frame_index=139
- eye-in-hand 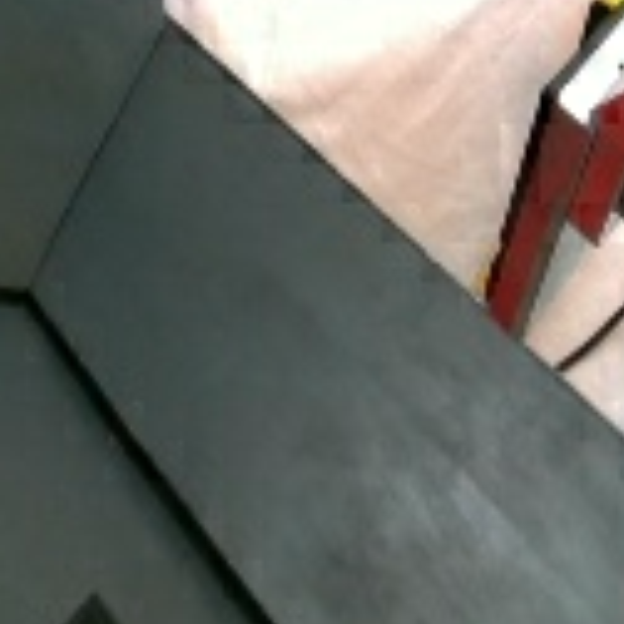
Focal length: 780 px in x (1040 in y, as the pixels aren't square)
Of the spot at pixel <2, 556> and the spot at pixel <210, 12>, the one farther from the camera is the spot at pixel <210, 12>.
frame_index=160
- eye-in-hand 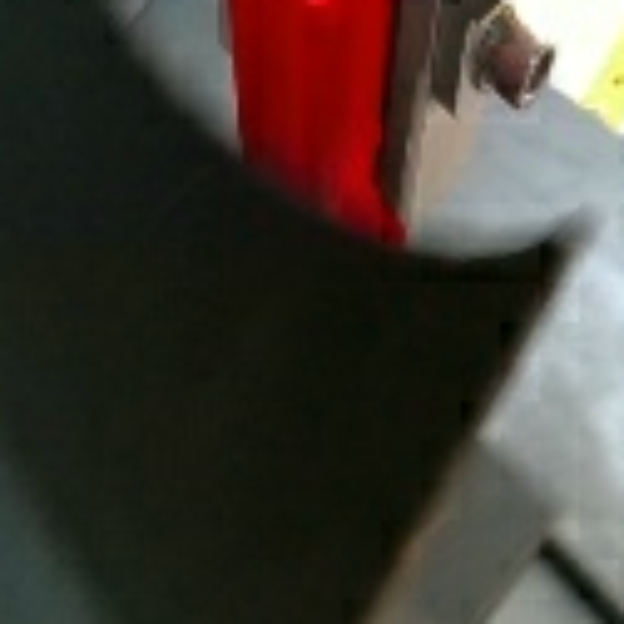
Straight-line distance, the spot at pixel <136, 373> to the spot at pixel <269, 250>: 1 inch.
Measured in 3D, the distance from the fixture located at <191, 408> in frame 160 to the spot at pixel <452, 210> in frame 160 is 12 inches.
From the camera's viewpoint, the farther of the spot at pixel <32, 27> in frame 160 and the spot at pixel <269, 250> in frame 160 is the spot at pixel <32, 27> in frame 160.
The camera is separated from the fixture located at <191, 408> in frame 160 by 5 inches.
